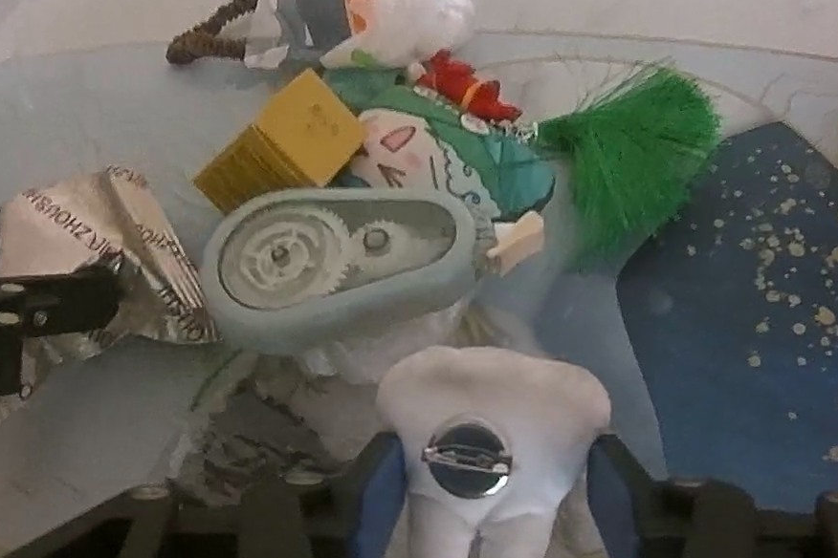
Q1. If claim one is that the pale green correction-tape dispenser at (344, 254) is narrower than the metal pin badge at (493, 455) and claim two is that the pale green correction-tape dispenser at (344, 254) is wider than the metal pin badge at (493, 455), which is mistaken, claim one or claim two?
A1. Claim one

Q2. If a person looks straight into the lens, is the green tassel at (636, 154) on their left side relative to the pale green correction-tape dispenser at (344, 254)?
A2. Yes

Q3. If the camera were pointing due north, would the green tassel at (636, 154) be east or west of the metal pin badge at (493, 455)?
A3. East

Q4. If a second camera were placed far out along the first camera's view direction, facing back at it, which object would it see as closer, the metal pin badge at (493, 455) or the pale green correction-tape dispenser at (344, 254)?
A4. The pale green correction-tape dispenser

Q5. If the photo were rotated 90 degrees counterclockwise, would the metal pin badge at (493, 455) appear below or above the pale green correction-tape dispenser at (344, 254)?
A5. Above

Q6. Would an on-camera flash light the green tassel at (636, 154) less strongly than the metal pin badge at (493, 455)?
A6. Yes

